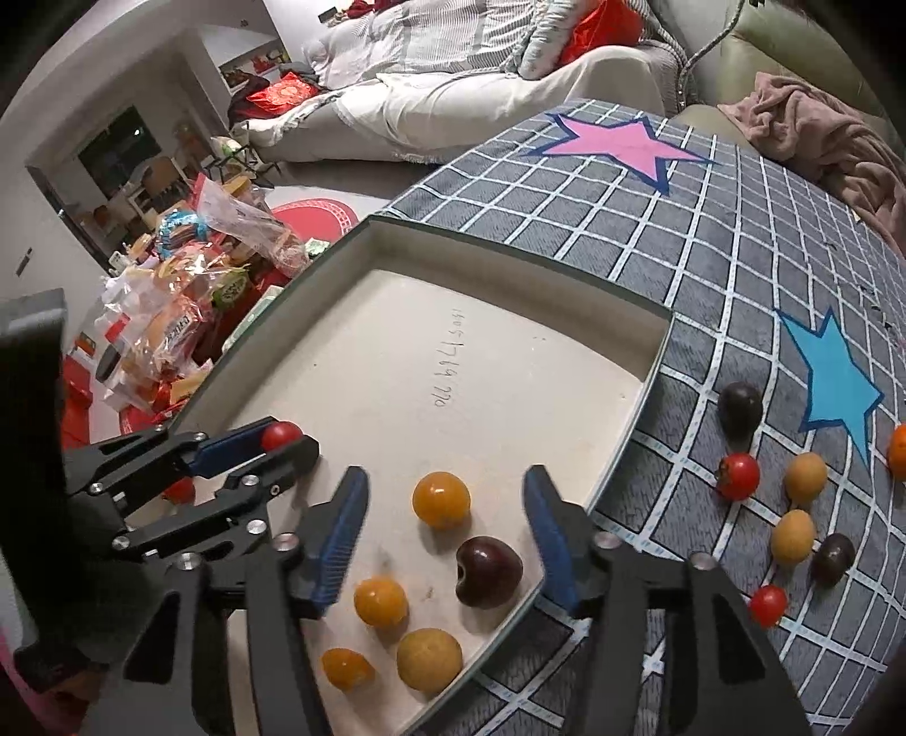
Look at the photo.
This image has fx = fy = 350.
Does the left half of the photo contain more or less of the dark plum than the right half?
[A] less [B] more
A

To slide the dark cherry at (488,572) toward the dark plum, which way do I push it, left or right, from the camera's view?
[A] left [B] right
B

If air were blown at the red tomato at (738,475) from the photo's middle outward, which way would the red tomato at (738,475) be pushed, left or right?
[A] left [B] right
B

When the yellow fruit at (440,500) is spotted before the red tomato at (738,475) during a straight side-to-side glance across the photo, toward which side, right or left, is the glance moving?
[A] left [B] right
B

